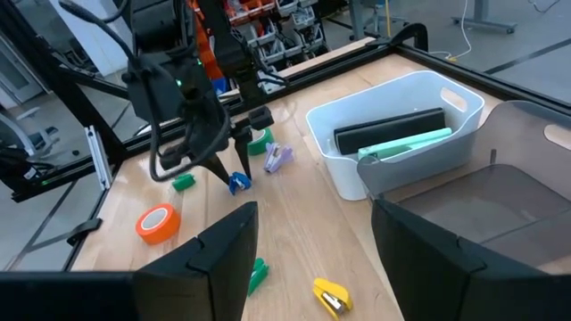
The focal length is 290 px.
Left of the end effector or right of it, where's the black stapler located at [387, 129]?
Answer:
Right.
How far off are the gripper fingertips from the green tape located at [261, 140]? No need to be exact. Don't use digits.
Answer:
Forty-two centimetres.
After going 18 centimetres forward, am I still short of the black stapler located at [387, 129]? True or false?
Answer:
True.
